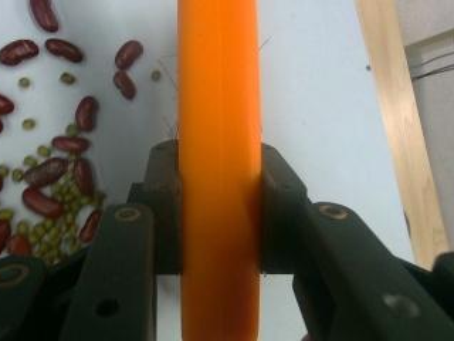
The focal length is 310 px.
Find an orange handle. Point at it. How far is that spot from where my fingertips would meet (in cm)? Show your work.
Where the fingertips would meet: pixel (212, 188), depth ≈ 11.2 cm
Orange handle: pixel (219, 85), depth ≈ 6.7 cm
Forward = object depth - fingertip depth = 6.7 - 11.2 = -4.5 cm
Right of the fingertips ≈ -0.2 cm
Down from the fingertips ≈ -2.5 cm
Total distance = sqrt(forward^2 + right^2 + down^2) = sqrt((-4.5)^2 + (-0.2)^2 + (-2.5)^2) = 5.2 cm
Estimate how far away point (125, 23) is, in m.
0.147
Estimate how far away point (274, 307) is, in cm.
18.5
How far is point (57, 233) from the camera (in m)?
0.128
